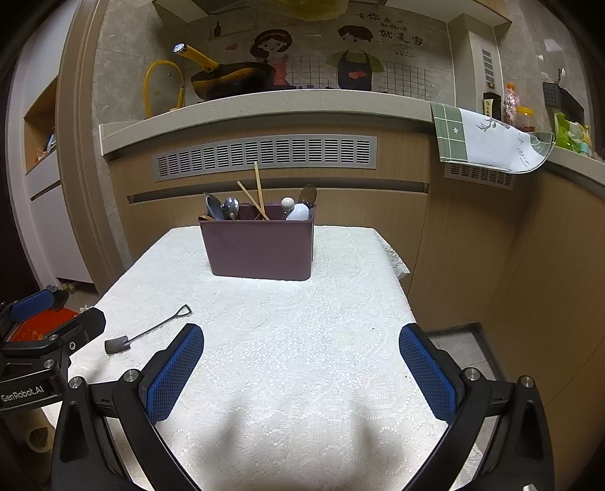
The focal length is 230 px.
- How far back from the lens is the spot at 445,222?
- 22.0 in
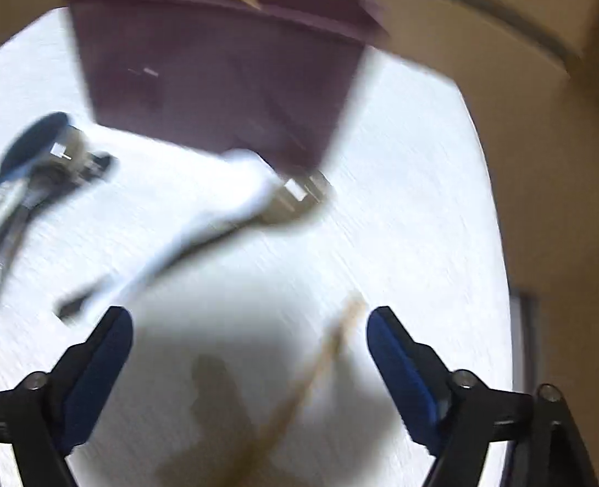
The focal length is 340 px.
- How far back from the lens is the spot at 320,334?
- 6.6 in
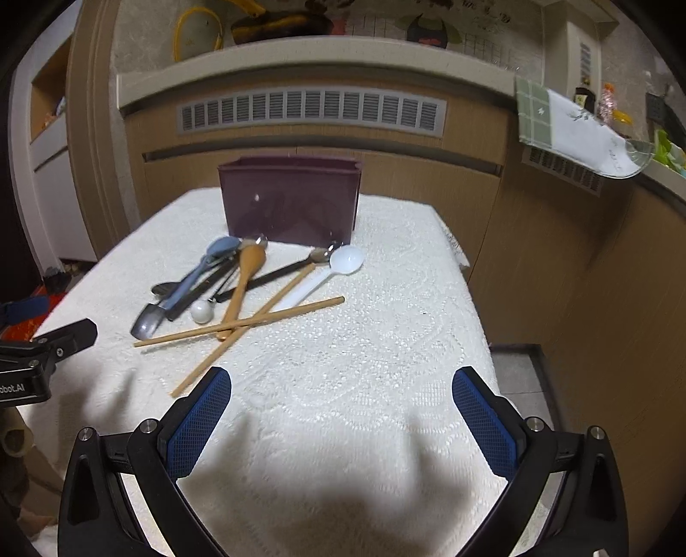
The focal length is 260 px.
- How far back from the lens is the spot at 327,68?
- 14.7 in
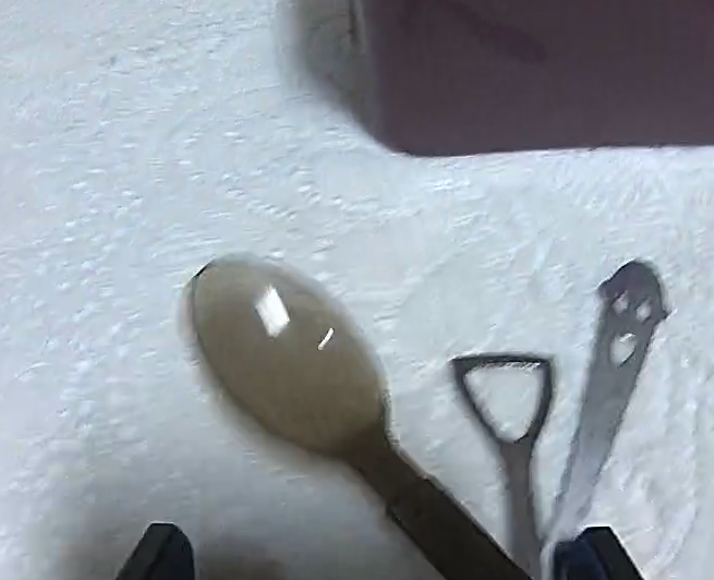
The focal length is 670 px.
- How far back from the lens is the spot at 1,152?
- 8.0 in
